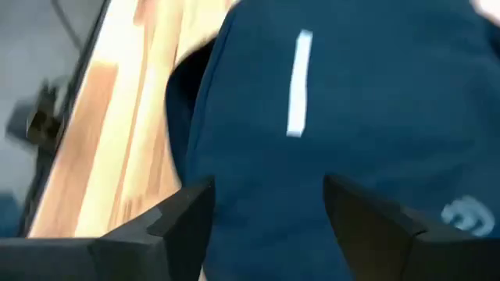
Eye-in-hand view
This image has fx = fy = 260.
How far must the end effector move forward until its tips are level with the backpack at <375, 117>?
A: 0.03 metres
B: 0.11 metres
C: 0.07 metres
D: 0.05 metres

B

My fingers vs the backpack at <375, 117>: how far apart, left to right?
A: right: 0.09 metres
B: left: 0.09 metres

A

